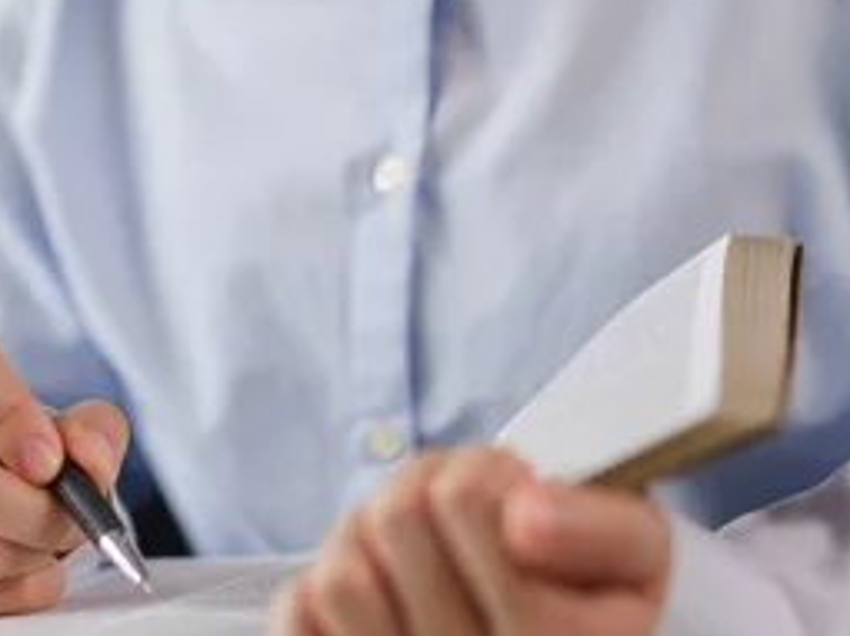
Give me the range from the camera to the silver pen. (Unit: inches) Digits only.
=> 32.0
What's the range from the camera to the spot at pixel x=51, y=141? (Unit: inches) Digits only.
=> 41.6
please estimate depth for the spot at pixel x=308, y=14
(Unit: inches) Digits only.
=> 40.0
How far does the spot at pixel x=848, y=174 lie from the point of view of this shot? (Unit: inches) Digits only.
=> 37.6
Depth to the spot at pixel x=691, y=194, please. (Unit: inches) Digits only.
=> 37.4
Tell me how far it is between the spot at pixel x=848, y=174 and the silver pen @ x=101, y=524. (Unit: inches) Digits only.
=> 10.9
